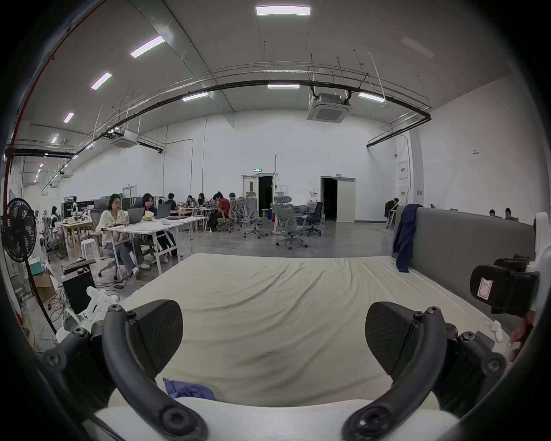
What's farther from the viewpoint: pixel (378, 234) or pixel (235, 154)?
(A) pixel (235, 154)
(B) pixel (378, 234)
(A) pixel (235, 154)
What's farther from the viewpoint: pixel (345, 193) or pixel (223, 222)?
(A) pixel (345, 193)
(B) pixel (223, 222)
(A) pixel (345, 193)
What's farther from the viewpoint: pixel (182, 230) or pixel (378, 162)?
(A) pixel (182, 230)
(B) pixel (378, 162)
(B) pixel (378, 162)
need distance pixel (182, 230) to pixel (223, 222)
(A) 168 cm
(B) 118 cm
(A) 168 cm
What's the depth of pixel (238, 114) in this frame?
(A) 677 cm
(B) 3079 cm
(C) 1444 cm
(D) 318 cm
(A) 677 cm
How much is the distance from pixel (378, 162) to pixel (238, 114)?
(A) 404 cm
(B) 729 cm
(B) 729 cm
